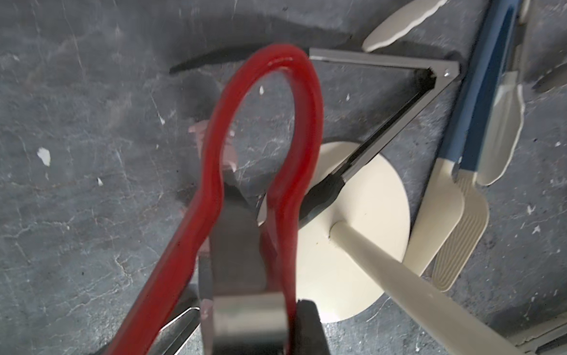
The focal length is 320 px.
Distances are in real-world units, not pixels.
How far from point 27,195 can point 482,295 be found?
395 millimetres

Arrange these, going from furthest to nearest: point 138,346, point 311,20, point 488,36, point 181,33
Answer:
point 488,36, point 311,20, point 181,33, point 138,346

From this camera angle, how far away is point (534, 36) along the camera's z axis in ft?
1.030

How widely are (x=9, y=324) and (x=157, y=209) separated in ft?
0.341

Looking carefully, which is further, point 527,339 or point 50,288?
point 527,339

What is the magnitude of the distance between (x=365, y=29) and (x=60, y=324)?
11.45 inches

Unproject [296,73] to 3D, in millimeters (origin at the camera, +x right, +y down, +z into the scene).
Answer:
(4, -30, 95)

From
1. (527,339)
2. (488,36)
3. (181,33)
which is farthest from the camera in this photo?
(527,339)

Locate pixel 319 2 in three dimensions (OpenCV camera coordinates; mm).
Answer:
(28, -127, 238)

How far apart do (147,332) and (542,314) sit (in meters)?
0.444

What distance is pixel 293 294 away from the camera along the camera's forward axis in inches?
3.69

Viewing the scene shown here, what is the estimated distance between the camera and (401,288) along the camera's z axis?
0.183m

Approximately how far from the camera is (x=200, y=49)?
21.6 centimetres

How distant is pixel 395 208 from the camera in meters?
0.283

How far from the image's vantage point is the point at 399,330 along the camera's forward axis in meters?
0.309

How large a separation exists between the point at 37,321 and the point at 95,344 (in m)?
0.037

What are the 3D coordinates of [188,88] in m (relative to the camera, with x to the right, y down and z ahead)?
(-0.065, -0.058, 0.219)

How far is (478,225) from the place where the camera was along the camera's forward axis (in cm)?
27.9

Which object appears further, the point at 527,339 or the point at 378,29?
the point at 527,339

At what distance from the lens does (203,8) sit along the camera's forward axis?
21.3cm

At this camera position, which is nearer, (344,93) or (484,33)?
(344,93)

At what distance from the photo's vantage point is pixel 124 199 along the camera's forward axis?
21.8cm

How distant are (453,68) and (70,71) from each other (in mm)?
285
